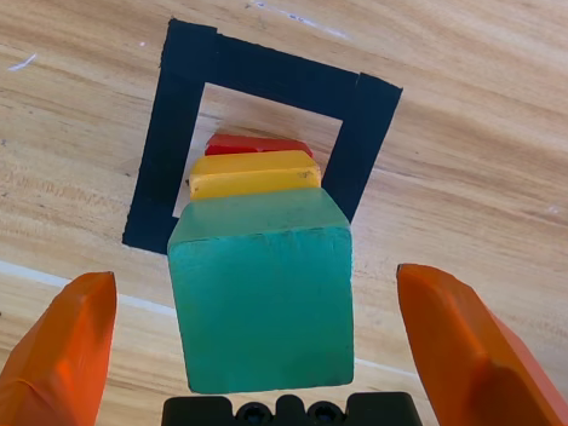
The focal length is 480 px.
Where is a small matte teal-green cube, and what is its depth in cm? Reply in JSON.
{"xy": [259, 262], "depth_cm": 11.3}
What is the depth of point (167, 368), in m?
0.256
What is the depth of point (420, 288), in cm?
12.1
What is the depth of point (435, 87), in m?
0.202
